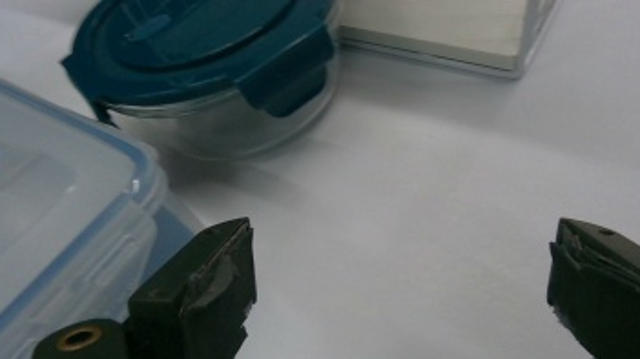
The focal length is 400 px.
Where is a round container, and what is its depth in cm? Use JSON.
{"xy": [205, 73], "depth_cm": 17.6}
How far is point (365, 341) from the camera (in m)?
0.169
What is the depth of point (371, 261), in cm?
18.8
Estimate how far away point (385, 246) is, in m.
0.191
